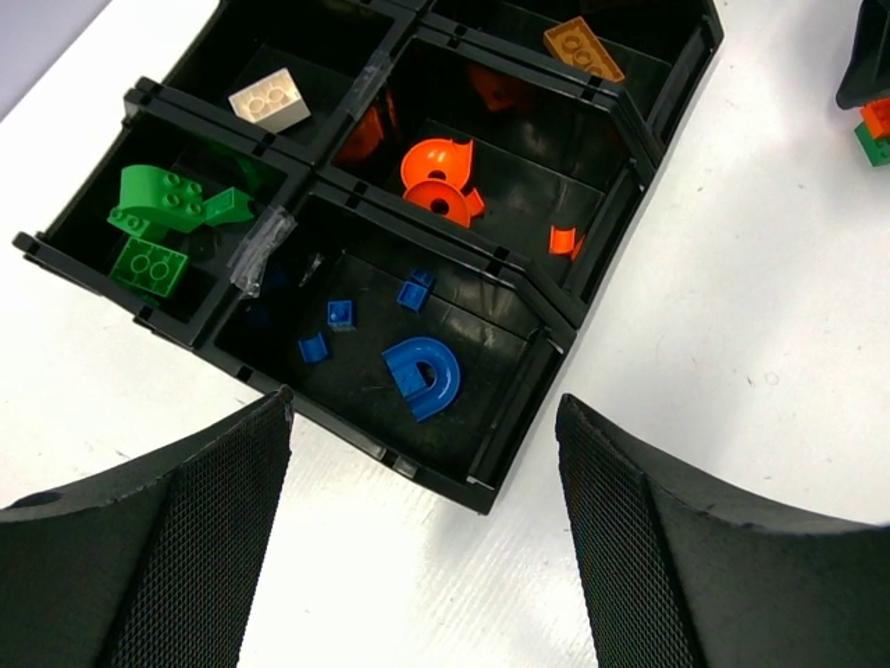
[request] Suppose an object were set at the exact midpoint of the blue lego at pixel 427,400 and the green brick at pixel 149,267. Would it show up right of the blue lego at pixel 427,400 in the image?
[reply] no
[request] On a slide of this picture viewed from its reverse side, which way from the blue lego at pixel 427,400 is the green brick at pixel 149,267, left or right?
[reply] right
